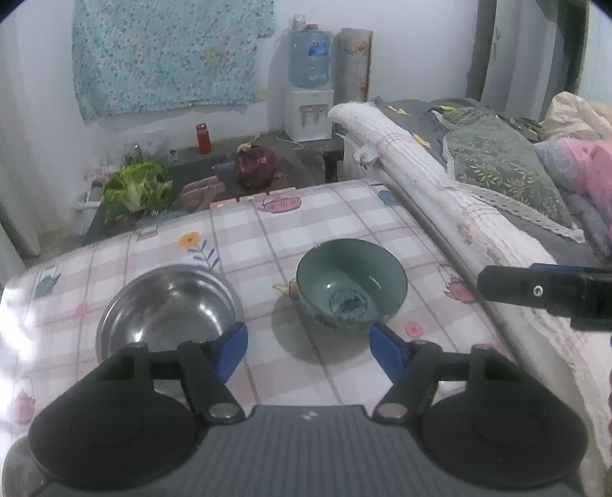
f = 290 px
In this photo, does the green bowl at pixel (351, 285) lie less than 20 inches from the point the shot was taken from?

yep

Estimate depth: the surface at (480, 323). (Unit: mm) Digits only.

305

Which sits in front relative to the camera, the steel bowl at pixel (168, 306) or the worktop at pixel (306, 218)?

steel bowl

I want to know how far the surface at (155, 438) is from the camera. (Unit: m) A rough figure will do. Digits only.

0.05

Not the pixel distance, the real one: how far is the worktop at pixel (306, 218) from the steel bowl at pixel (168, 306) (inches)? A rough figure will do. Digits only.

10

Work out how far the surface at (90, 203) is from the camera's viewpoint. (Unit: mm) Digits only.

1307

